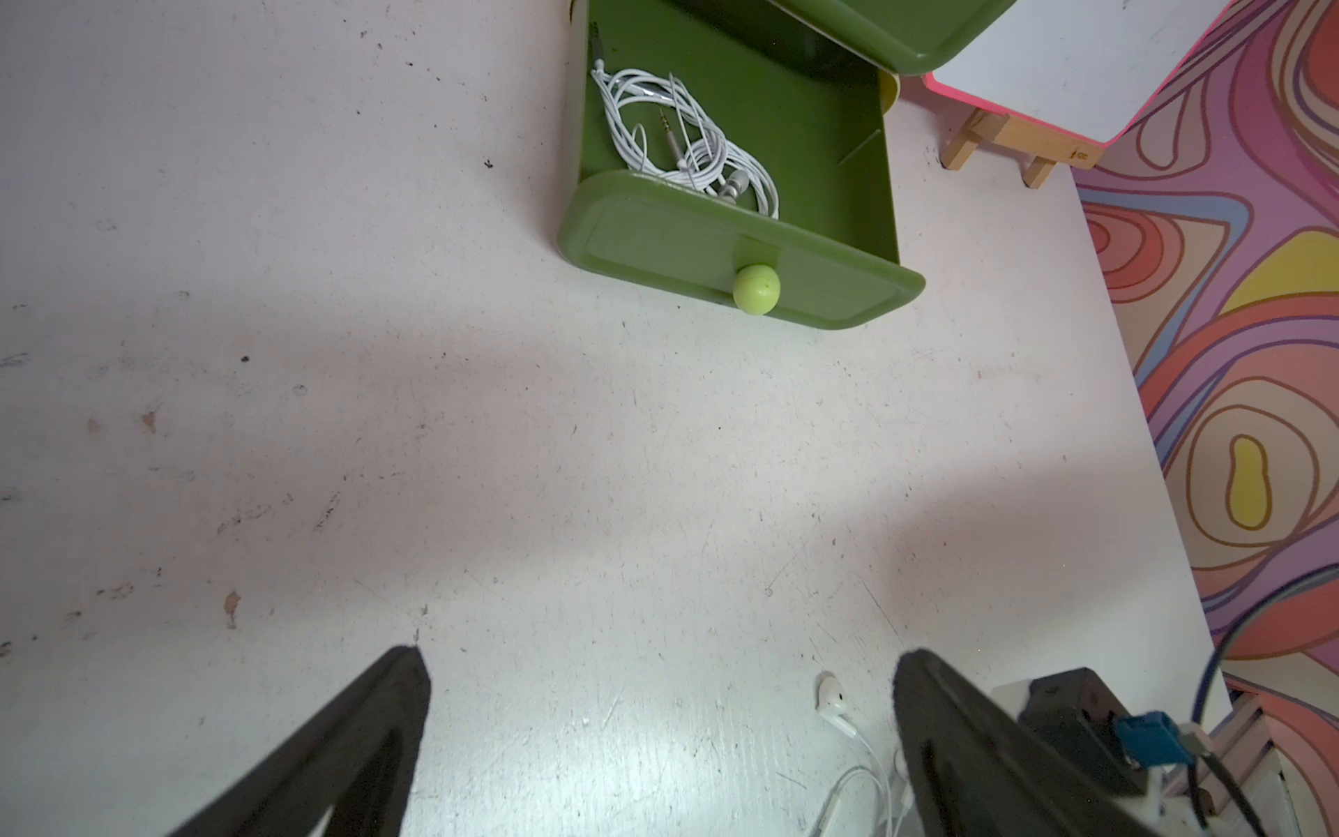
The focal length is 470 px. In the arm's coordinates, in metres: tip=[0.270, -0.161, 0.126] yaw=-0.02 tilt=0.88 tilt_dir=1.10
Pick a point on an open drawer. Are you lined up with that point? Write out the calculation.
Open drawer: at (653, 240)
Spot straight below the gripper: (541, 619)
Offset right in the image: about 0.027 m
Offset up in the image: about 0.149 m
Image right, in the arm's axes = (cos(yaw), sin(yaw)) = (cos(-0.02), sin(-0.02)) = (1.000, -0.020)
Image up, in the arm's axes = (-sin(yaw), cos(yaw)) = (0.020, 1.000)
Move = offset right * image right + offset up * image up = 0.027 * (1.000, -0.020) + 0.149 * (0.020, 1.000) = (0.030, 0.148) m
Goal = tip + move = (0.270, -0.161) + (0.030, 0.148) = (0.300, -0.013) m
Distance to move = sqrt(0.030^2 + 0.148^2) = 0.151 m
Lined up (within 0.02 m)? 0.151 >= 0.02, so no
